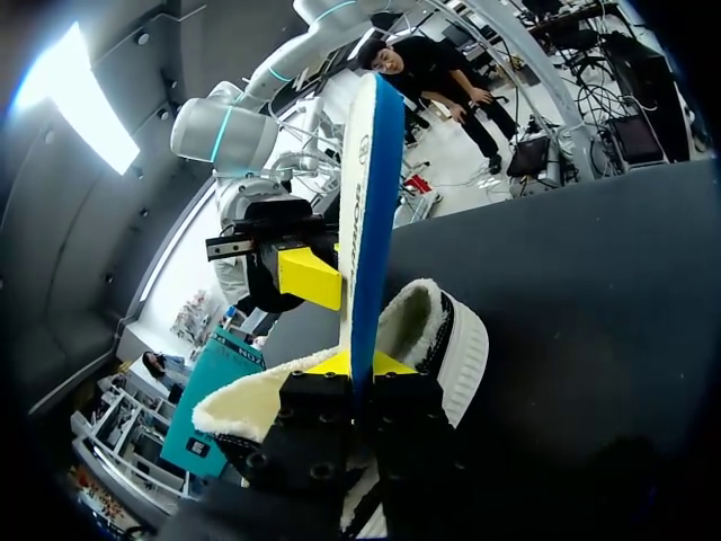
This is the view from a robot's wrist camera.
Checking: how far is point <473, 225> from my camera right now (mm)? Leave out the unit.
216

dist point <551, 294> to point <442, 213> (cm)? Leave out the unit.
187.9

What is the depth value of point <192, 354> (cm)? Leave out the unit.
343.0

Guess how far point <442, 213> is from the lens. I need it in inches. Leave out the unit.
73.1

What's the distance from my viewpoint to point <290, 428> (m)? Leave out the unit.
0.060

